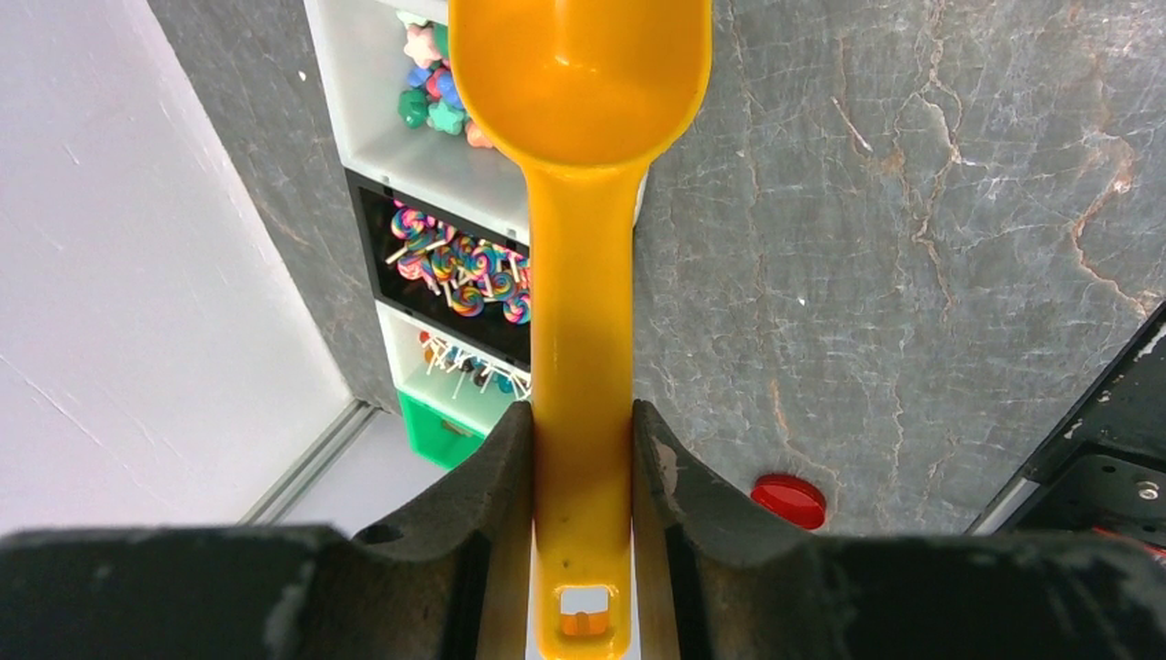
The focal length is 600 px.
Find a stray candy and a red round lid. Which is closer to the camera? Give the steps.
Stray candy: at (410, 103), depth: about 36.8 cm
Red round lid: at (783, 494), depth: about 51.3 cm
Comparison: 36.8 < 51.3
Answer: stray candy
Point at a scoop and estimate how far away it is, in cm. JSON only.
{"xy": [580, 72], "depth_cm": 12.9}
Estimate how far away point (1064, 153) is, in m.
0.260
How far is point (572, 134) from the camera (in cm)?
12.2
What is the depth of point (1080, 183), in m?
0.265
